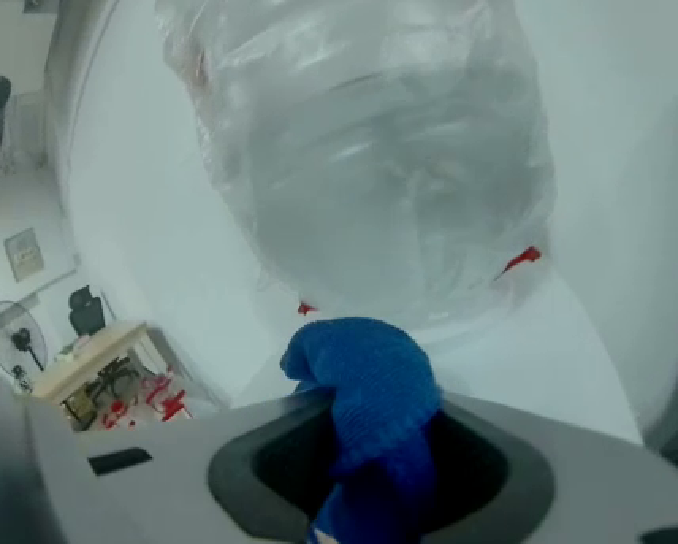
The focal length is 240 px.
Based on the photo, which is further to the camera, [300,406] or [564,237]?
[564,237]

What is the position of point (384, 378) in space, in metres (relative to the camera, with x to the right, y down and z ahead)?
(0.015, 0.037, 0.078)

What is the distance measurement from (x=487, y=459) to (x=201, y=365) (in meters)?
1.305

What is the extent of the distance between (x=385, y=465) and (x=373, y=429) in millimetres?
15

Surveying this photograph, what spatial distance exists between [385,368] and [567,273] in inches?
13.96

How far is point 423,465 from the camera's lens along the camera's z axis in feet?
0.226

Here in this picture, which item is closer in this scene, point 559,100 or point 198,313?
point 559,100

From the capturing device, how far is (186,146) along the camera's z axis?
52.1cm

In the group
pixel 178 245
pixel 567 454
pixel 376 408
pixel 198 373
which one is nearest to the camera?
pixel 567 454

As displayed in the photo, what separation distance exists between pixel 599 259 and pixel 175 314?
1.329 m

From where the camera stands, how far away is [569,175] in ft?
0.688

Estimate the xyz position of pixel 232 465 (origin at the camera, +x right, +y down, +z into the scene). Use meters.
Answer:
(-0.030, 0.049, 0.051)

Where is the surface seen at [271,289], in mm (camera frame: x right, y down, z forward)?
(-154, 39, 552)

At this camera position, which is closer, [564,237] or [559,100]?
[559,100]

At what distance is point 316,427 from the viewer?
0.076 m

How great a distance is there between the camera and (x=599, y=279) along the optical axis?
0.227 m

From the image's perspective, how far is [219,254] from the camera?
60.7cm

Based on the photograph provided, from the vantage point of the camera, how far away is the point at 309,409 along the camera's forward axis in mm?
80

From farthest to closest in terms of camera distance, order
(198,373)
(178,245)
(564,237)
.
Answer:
(198,373) → (178,245) → (564,237)

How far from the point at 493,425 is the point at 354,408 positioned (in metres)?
0.048

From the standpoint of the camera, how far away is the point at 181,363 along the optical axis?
4.200 ft

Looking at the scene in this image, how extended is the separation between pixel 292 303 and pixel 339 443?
468 mm

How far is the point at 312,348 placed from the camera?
0.322ft
